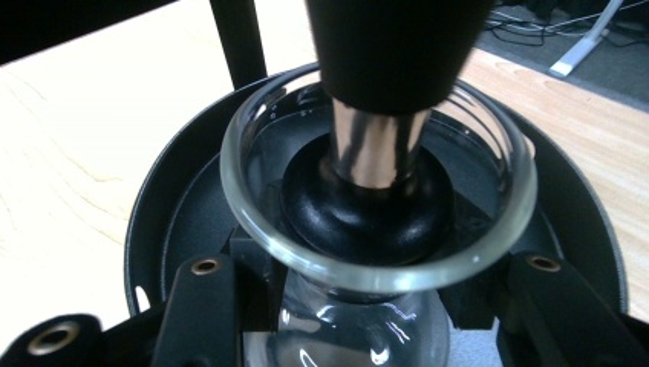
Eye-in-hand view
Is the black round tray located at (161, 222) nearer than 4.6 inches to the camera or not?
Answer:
no
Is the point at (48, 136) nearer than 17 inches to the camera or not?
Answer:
yes
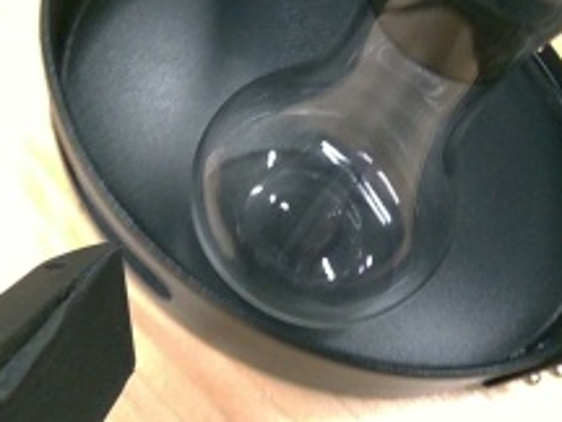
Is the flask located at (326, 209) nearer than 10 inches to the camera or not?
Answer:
yes
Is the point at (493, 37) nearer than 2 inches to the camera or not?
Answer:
no
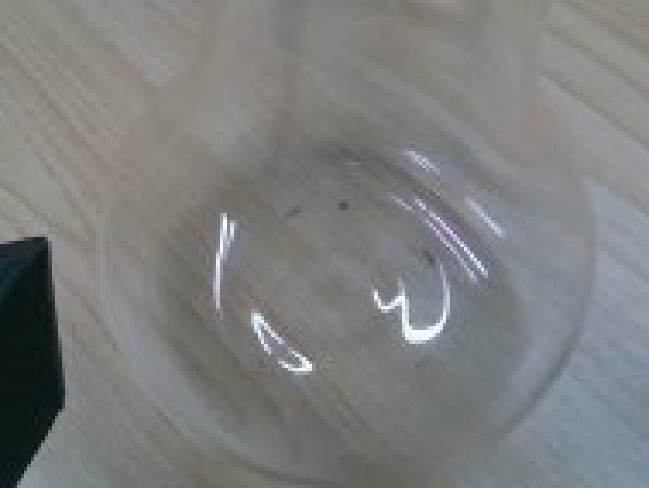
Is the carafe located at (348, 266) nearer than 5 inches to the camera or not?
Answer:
no
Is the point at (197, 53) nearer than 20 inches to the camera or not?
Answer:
yes
